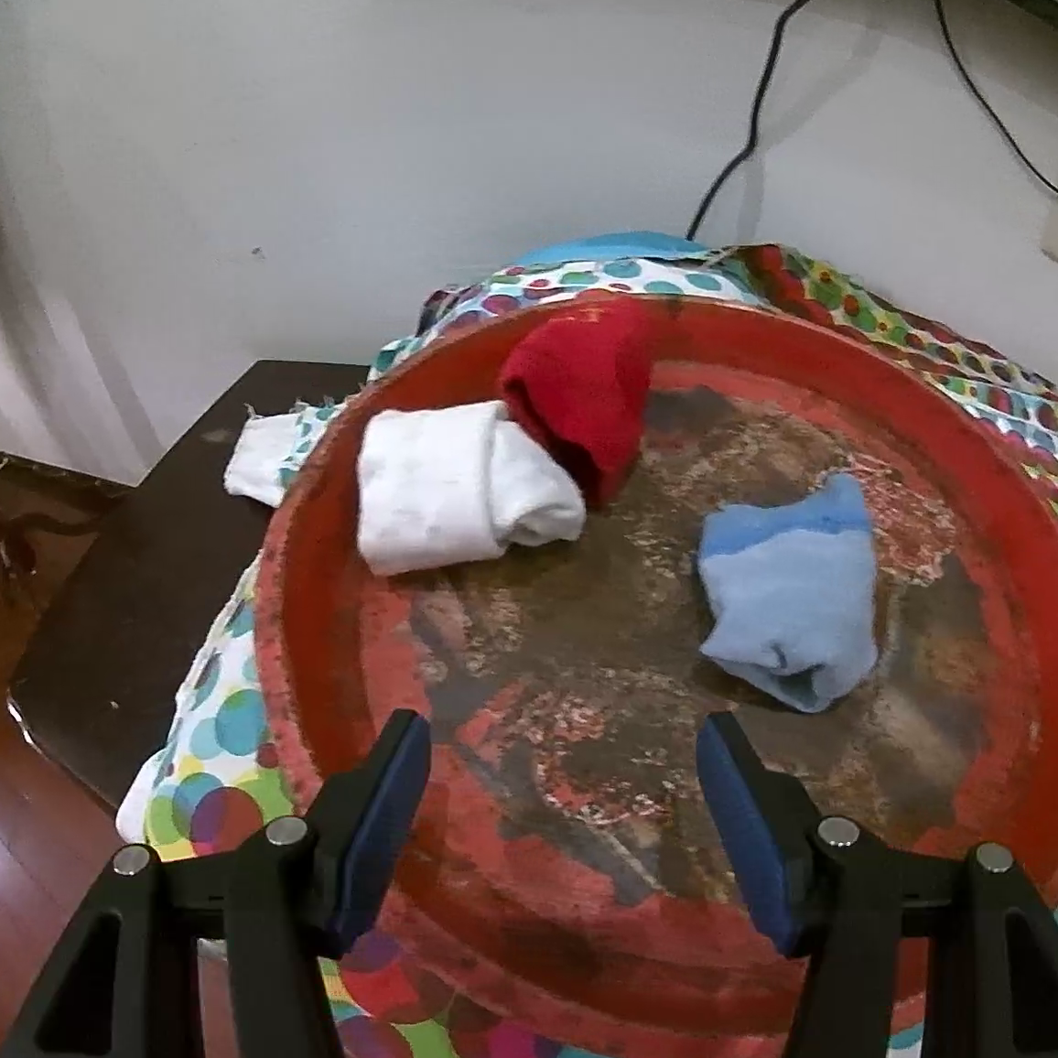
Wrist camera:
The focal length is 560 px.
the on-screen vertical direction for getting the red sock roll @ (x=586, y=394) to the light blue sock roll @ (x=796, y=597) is down
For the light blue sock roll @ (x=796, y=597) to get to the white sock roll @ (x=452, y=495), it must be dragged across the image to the left.
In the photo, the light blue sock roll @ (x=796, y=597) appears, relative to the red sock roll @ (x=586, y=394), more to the right.
